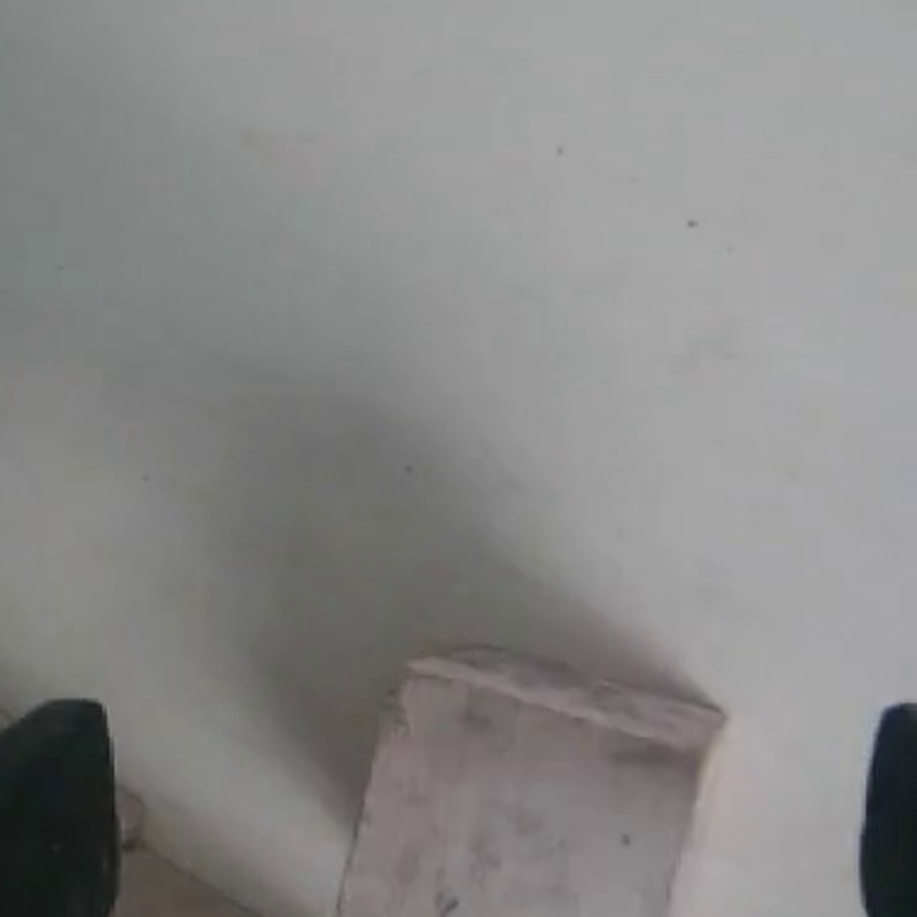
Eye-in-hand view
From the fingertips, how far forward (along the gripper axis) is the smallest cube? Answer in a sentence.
The along-axis distance from the fingertips to the smallest cube works out to 1.0 cm.
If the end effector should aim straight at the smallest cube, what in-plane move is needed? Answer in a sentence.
You point straight at the smallest cube after moving 0.4 cm right and 0.7 cm down.
